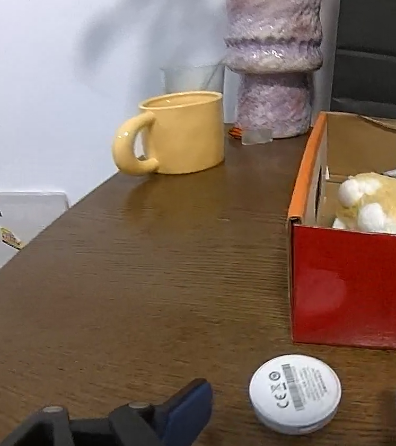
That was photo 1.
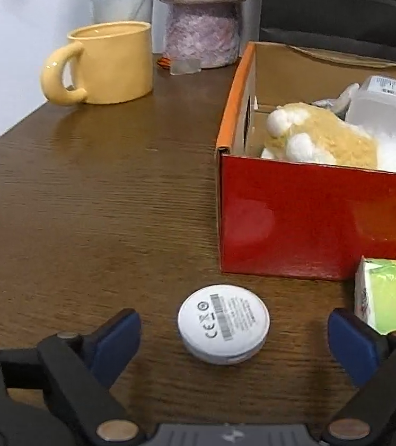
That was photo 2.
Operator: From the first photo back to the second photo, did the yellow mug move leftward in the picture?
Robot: Yes
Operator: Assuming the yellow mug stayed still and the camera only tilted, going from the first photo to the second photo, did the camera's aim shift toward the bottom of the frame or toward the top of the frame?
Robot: Toward the bottom of the frame
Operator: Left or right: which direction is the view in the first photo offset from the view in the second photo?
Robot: Left
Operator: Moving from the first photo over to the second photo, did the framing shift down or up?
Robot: Down
